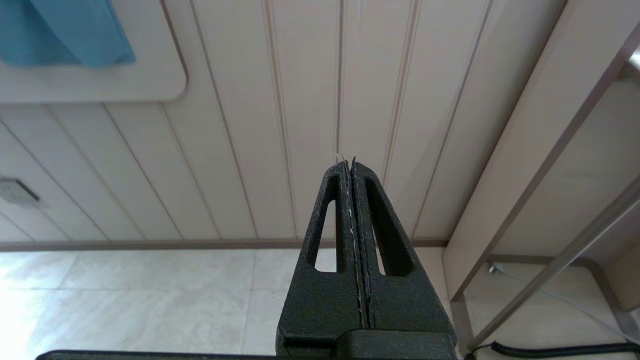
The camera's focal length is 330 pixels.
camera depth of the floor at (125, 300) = 964 mm
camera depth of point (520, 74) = 623 mm
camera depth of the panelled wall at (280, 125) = 718 mm
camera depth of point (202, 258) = 1037 mm
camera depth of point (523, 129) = 618 mm
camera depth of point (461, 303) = 956 mm
